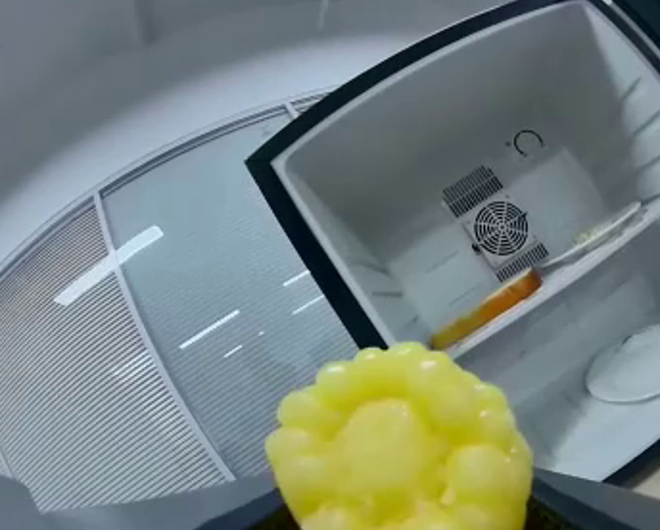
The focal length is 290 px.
### The knobbly yellow corn located at (403, 477) and the spot at pixel (469, 91): which is further from the camera?
(A) the spot at pixel (469, 91)
(B) the knobbly yellow corn located at (403, 477)
(A)

### I'd like the distance from the camera to the spot at pixel (160, 306).
(A) 245.6 cm
(B) 123.8 cm
(B)

### Compute the depth of the spot at pixel (160, 312) in camera coordinates.
(A) 122.8 cm
(B) 517.1 cm
(C) 252.0 cm
(A)

### Find the depth of the spot at pixel (306, 290).
(A) 73.1 cm
(B) 223.4 cm
(C) 127.8 cm
(D) 41.9 cm
(C)

### What's the depth to the spot at pixel (169, 486)?
(A) 206.9 cm
(B) 96.8 cm
(C) 45.3 cm
(B)

